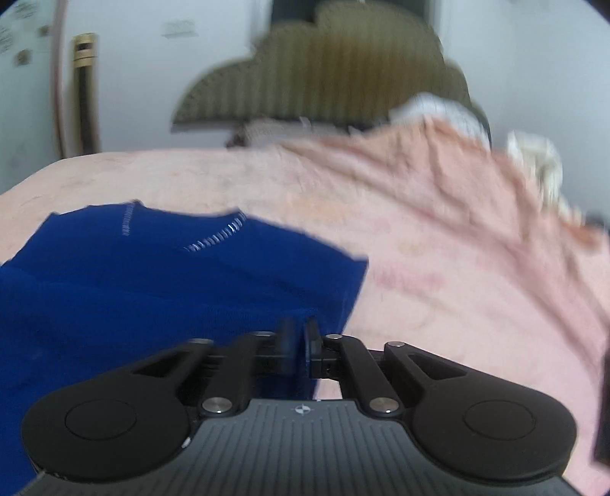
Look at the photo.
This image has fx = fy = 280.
Question: Where in the image can you see a pink sheet? Answer 'None' if you can't see it.
Answer: column 458, row 267

Question: Tell me the distance from the viewpoint to pixel column 459, row 280. Answer in a sentence.
Answer: From the viewpoint of this photo, pixel column 459, row 280 is 11.5 in away.

Question: Okay, how far behind pixel column 273, row 146 does the headboard near column 324, row 76 sit? Answer in a sentence. Answer 'None' if you can't see it.
Answer: In this image, the headboard near column 324, row 76 is behind pixel column 273, row 146 by roughly 21.6 in.

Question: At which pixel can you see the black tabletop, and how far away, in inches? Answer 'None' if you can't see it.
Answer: None

